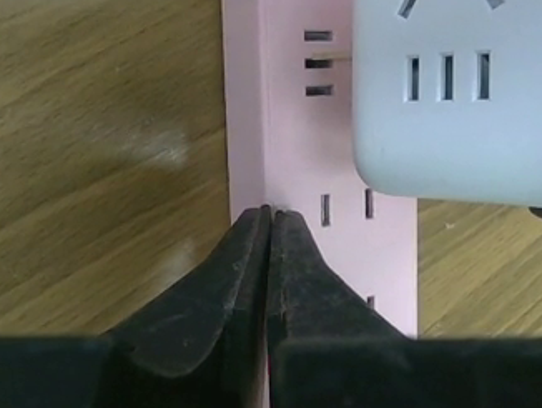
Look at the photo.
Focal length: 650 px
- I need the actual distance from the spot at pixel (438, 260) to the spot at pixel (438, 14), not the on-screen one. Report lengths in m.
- About 0.120 meters.
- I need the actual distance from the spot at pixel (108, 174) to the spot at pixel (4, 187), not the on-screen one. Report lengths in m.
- About 0.024 meters.
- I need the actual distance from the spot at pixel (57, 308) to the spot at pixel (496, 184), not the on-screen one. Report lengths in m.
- About 0.107 meters.
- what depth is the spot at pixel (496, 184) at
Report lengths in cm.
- The depth is 10.4 centimeters.
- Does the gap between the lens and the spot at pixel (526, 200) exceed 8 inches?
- No
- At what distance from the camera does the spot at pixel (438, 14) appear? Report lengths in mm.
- About 106 millimeters from the camera.
